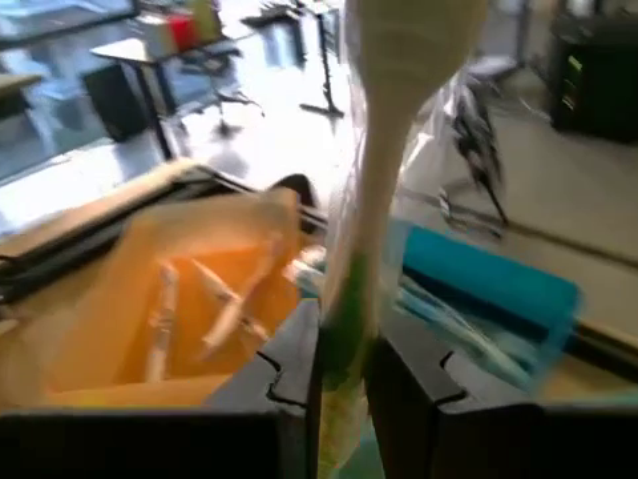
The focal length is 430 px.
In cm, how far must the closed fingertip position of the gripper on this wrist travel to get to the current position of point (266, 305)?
32.6

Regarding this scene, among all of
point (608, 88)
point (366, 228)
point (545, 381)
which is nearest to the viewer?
point (366, 228)

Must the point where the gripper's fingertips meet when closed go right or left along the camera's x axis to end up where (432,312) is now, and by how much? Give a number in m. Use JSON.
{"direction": "right", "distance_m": 0.079}

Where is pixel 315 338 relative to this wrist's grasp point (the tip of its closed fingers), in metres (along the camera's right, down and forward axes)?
(-0.008, 0.000, -0.030)

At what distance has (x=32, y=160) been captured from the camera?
10.143ft

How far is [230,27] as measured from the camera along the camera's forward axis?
2.270 metres

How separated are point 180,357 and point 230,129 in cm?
314.9

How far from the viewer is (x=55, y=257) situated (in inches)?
20.86

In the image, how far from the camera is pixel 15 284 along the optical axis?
48.8 centimetres

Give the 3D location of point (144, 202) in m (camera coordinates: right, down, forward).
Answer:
(-0.257, -0.054, 0.623)

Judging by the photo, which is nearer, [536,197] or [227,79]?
[536,197]

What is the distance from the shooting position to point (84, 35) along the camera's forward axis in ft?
9.913

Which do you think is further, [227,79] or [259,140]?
[227,79]

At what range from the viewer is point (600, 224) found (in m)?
1.820

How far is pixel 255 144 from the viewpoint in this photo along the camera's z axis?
303.6 cm

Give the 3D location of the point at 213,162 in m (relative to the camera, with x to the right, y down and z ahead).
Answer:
(-0.710, -0.514, 2.865)

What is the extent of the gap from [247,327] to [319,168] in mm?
2269

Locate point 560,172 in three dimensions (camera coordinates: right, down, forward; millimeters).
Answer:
(1216, -340, 2198)

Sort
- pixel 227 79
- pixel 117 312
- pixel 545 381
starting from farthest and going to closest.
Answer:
pixel 227 79, pixel 117 312, pixel 545 381

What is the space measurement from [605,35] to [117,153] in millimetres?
3159

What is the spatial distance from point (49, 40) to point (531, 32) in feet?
11.650

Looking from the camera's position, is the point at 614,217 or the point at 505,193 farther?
the point at 505,193

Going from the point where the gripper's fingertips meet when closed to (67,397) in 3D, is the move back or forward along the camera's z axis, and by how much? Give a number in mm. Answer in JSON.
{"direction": "forward", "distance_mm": 174}

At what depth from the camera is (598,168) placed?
2.184m

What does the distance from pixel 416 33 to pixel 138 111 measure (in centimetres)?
358.4

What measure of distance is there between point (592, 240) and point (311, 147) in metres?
1.723

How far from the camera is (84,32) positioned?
9.889 ft
